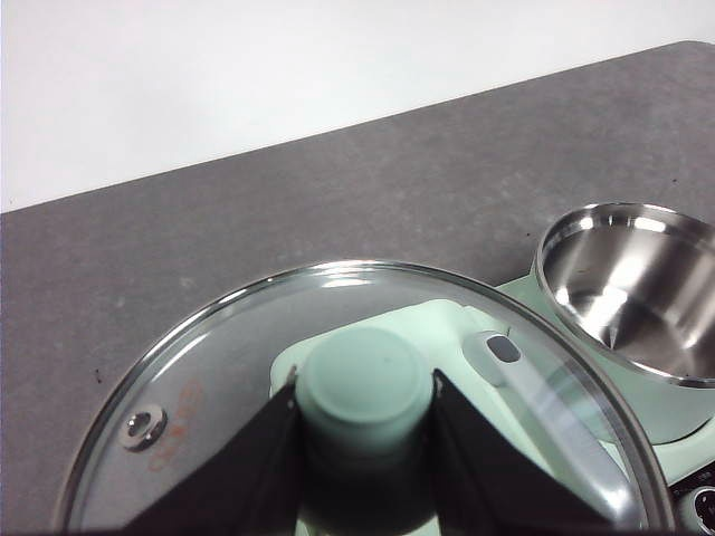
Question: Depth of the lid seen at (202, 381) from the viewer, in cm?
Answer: 15.6cm or so.

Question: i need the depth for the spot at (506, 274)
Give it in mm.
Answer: It's roughly 527mm from the lens.

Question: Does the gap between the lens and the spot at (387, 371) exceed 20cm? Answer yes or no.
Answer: no

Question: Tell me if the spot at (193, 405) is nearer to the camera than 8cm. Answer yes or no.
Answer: no

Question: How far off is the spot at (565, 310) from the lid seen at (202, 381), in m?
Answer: 0.240m or so.

